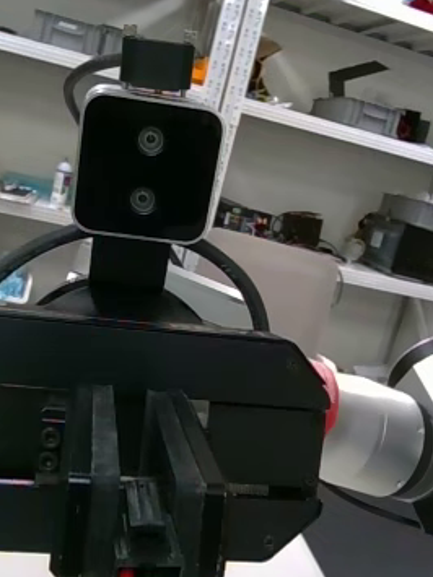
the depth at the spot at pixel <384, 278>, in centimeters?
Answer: 277.7
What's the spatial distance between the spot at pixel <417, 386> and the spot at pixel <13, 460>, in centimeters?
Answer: 30.3
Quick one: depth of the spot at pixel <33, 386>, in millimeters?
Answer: 174
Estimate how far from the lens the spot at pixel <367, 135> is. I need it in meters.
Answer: 2.622
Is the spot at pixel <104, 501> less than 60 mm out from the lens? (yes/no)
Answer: No
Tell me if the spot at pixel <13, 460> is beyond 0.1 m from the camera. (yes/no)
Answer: Yes
